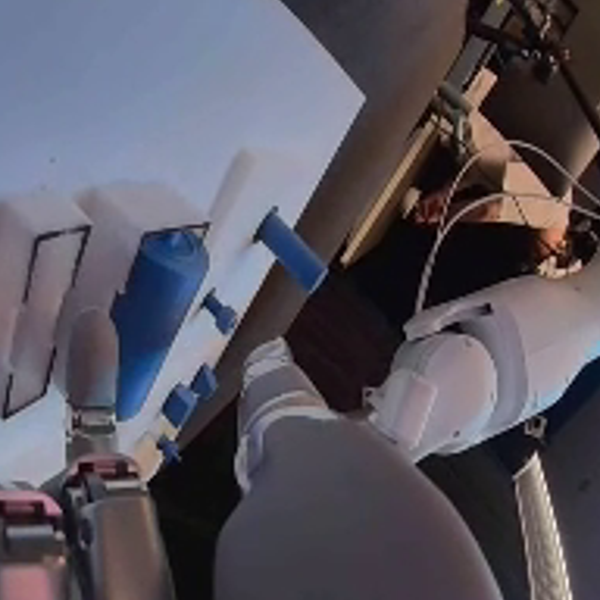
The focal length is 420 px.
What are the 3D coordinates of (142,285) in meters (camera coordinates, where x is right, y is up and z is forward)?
(-0.044, 0.004, 0.116)

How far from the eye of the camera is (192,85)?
12.7cm

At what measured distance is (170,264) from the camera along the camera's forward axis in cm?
11.7

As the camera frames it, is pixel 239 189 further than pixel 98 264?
Yes

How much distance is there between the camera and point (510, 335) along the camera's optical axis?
387 mm

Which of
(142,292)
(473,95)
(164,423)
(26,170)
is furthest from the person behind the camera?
(473,95)

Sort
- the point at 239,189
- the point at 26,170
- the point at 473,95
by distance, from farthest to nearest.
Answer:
1. the point at 473,95
2. the point at 239,189
3. the point at 26,170

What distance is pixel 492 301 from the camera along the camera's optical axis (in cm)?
40.3

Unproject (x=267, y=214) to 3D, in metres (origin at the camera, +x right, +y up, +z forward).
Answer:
(-0.017, 0.038, 0.239)

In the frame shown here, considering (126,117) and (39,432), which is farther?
(39,432)

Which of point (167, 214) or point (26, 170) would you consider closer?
point (26, 170)

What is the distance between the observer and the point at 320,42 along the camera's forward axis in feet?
0.651

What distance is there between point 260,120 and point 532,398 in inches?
13.30

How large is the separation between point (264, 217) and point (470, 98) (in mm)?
1374

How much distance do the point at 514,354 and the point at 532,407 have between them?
0.151ft

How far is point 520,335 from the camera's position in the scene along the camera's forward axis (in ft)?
1.267

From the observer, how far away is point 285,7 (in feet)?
0.500

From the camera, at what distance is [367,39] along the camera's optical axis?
262mm

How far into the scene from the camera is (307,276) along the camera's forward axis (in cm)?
23.5

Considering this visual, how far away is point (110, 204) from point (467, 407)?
0.322 metres

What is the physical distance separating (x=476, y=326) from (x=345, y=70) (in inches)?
9.13

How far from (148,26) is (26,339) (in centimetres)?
7.3

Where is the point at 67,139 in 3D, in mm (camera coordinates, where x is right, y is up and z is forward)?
(-53, 34, 91)
